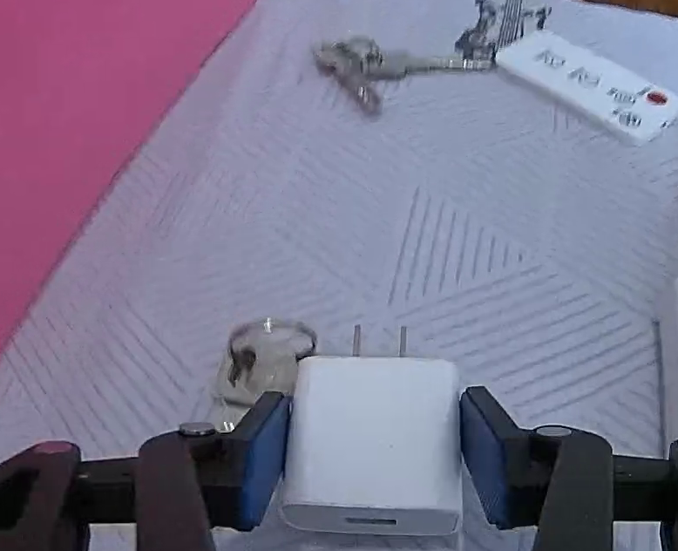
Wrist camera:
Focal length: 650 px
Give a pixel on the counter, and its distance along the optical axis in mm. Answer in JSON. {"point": [469, 248], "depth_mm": 222}
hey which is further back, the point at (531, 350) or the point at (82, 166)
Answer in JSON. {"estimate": "point at (82, 166)"}
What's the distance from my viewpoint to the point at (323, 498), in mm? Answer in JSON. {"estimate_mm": 120}
